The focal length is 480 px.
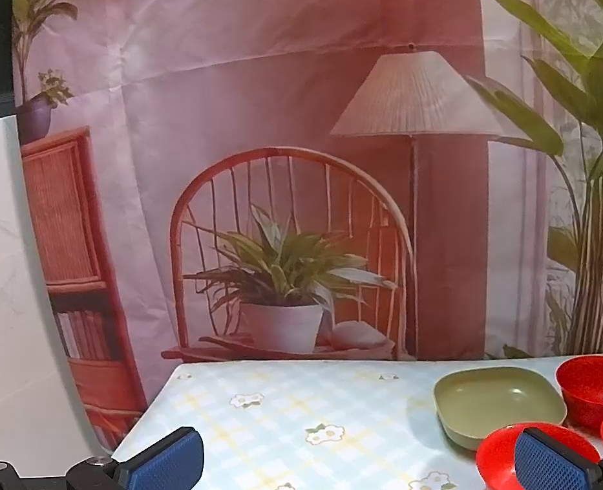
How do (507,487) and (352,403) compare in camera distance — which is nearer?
(507,487)

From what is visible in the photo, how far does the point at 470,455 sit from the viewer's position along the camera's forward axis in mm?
453

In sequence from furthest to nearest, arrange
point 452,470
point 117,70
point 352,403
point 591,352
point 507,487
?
1. point 117,70
2. point 591,352
3. point 352,403
4. point 452,470
5. point 507,487

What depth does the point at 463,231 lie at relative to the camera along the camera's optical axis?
69.5 centimetres

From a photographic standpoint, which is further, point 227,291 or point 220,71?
point 227,291

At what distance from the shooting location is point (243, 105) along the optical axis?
0.727 m

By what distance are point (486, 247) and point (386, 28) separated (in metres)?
0.360

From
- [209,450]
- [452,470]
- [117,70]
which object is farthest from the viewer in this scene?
[117,70]

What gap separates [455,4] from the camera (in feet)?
1.997

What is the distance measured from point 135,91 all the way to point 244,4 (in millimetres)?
233

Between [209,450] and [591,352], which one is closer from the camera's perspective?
[209,450]

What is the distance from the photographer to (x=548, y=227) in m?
0.658

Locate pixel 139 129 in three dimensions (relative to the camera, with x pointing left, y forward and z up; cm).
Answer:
(27.6, 78.0, 20.2)

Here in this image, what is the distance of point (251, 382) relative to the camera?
0.674 metres

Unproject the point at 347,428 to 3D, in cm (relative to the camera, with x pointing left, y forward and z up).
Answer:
(-5.2, 53.6, -21.3)

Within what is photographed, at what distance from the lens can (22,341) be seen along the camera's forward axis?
3.254 feet

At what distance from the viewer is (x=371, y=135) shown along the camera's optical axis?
69.1 cm

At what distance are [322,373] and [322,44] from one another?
1.581 ft

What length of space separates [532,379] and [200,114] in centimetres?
62.3

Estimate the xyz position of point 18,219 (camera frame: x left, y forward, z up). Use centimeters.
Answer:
(66.0, 98.9, 8.2)

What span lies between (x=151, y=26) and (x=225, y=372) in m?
0.579

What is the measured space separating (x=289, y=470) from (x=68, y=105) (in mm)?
731

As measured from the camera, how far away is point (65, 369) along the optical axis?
3.543 feet
